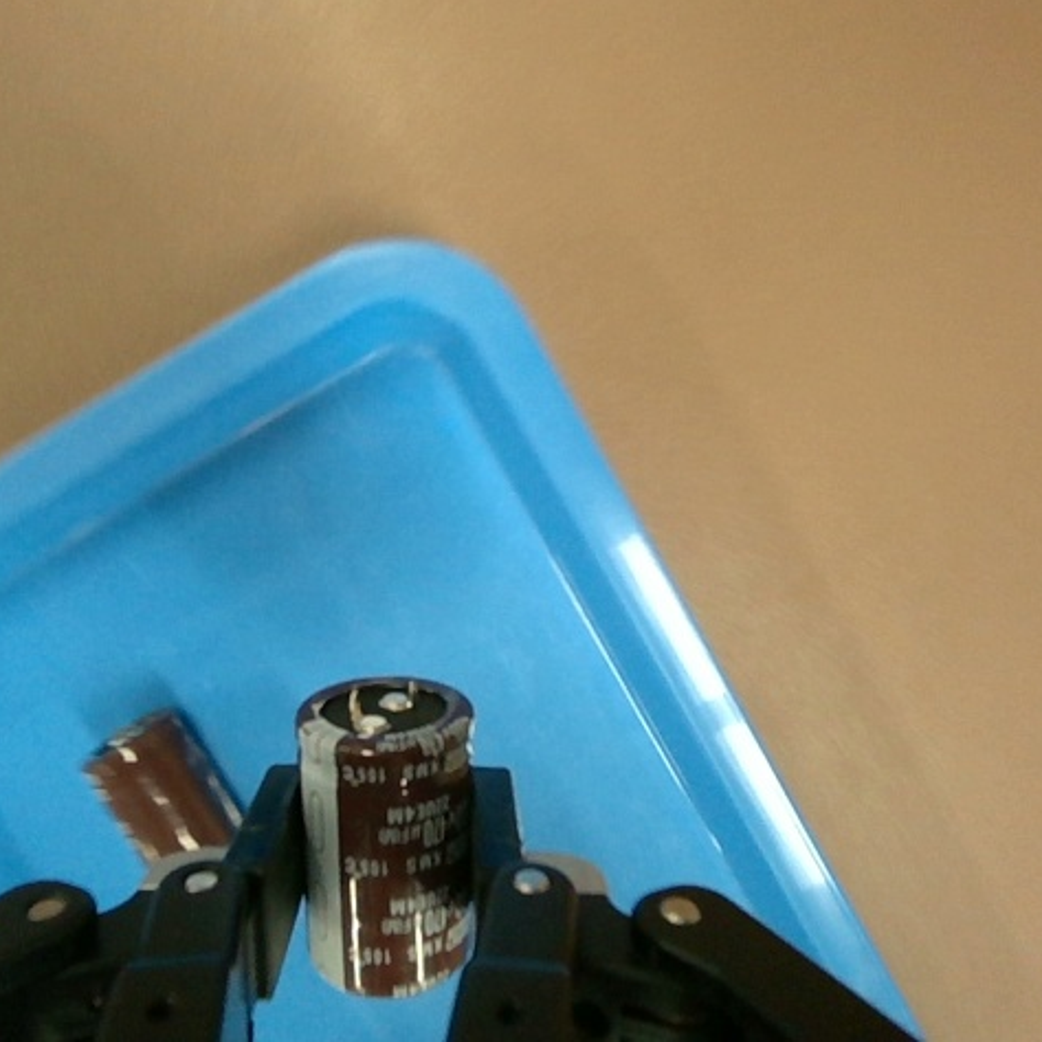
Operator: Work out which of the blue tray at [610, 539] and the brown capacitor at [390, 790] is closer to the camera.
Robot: brown capacitor
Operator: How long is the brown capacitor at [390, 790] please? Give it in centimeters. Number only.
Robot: 5.1
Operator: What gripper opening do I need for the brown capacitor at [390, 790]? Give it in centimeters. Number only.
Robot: 2.7
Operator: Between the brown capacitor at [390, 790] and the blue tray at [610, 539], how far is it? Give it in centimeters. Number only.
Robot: 10.4
